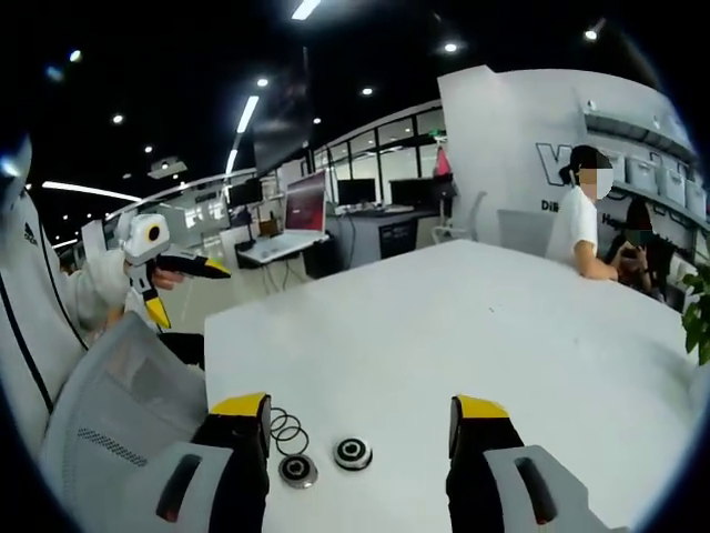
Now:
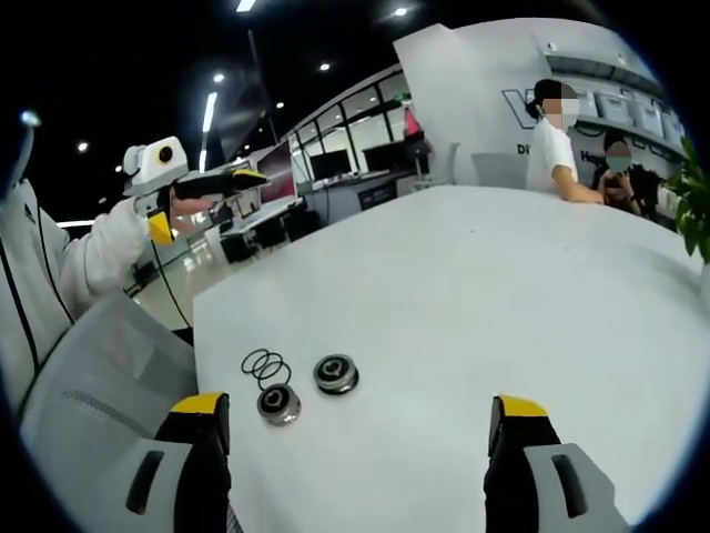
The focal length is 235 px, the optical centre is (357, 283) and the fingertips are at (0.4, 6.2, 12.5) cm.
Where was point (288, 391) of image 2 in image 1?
[308, 462]
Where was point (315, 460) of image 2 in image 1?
[329, 523]
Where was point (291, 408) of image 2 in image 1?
[310, 477]
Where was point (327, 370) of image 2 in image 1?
[346, 450]
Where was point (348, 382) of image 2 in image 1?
[364, 462]
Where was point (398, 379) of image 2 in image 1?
[406, 463]
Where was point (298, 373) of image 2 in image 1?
[316, 443]
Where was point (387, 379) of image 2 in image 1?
[396, 459]
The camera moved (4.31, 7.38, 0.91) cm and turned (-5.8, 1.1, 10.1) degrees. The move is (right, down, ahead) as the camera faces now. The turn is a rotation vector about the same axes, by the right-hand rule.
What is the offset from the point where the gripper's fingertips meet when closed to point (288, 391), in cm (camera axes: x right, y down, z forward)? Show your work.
Same point in image 1: (308, 462)
Lens distortion: too large to triangulate
Depth by eye ≈ 19.9 cm
Right of the camera ≈ -6.5 cm
Down from the camera ≈ 10.2 cm
From the fingertips = (right, down, depth) - fingertips = (-6.5, 10.2, 19.9) - (0.4, 6.2, 12.5) = (-6.9, 4.0, 7.4) cm
Between the fingers? no
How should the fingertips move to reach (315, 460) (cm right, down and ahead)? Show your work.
Same point in image 1: (329, 523)
Lens distortion: too large to triangulate
Depth by eye ≈ 15.0 cm
Right of the camera ≈ -3.4 cm
Down from the camera ≈ 14.4 cm
From the fingertips = (right, down, depth) - fingertips = (-3.4, 14.4, 15.0) - (0.4, 6.2, 12.5) = (-3.8, 8.2, 2.5) cm
Between the fingers? no
